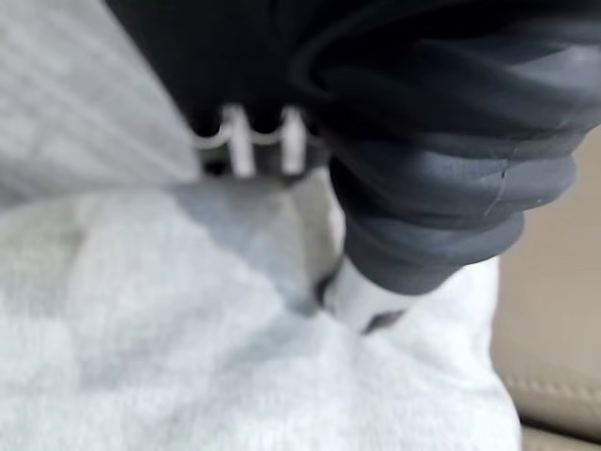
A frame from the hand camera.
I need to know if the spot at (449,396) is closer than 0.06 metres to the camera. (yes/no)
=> No
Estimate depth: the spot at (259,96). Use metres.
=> 0.081 metres
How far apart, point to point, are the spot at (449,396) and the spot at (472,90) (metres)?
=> 0.091 metres
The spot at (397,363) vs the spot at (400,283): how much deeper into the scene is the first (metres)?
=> 0.027 metres
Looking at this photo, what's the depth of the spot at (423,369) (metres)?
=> 0.097 metres
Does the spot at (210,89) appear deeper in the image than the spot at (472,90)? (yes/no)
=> Yes
